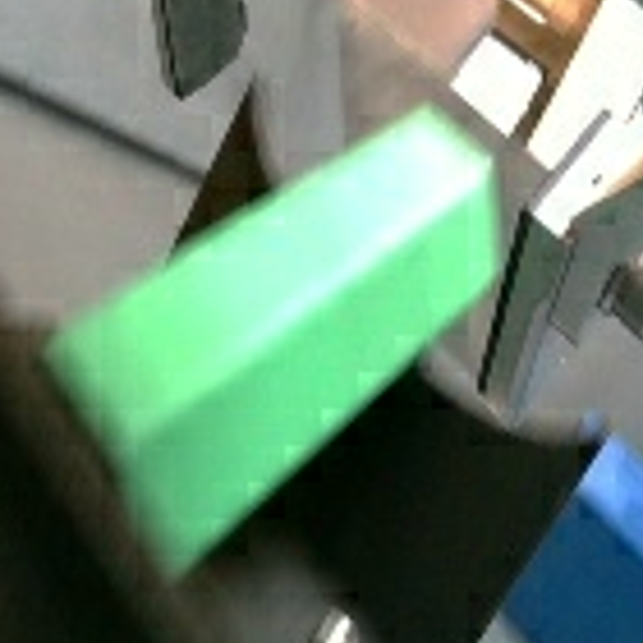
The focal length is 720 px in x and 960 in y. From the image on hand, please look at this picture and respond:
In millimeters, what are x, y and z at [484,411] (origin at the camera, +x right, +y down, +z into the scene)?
(39, 16, 172)

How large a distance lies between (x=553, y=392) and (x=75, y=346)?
51.3 centimetres

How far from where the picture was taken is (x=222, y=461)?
0.12m

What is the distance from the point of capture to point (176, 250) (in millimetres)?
214

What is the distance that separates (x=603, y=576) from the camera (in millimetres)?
258

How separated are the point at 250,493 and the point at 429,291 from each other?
0.174ft

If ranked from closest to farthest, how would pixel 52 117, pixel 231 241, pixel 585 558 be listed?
pixel 231 241 < pixel 585 558 < pixel 52 117

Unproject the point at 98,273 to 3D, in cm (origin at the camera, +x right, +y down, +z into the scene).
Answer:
(-7.8, -1.3, 24.9)

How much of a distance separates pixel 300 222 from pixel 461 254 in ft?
0.13

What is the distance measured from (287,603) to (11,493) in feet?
0.22

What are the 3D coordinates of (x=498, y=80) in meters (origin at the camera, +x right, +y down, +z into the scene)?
(0.534, -0.546, 2.180)

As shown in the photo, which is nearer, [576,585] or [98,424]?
[98,424]

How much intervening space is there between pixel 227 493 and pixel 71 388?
1.16 inches

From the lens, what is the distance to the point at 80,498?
9.7 centimetres

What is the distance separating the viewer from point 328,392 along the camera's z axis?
13.6 cm

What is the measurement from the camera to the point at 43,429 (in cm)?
10.0

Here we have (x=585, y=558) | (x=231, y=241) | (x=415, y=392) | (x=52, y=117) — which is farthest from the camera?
(x=52, y=117)

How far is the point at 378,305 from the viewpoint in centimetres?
14.3

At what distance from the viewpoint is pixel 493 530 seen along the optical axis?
0.17 m

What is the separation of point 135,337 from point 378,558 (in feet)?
0.29

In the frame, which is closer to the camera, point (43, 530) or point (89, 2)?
point (43, 530)

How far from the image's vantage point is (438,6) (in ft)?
3.39

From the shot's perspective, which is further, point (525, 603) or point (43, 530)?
point (525, 603)
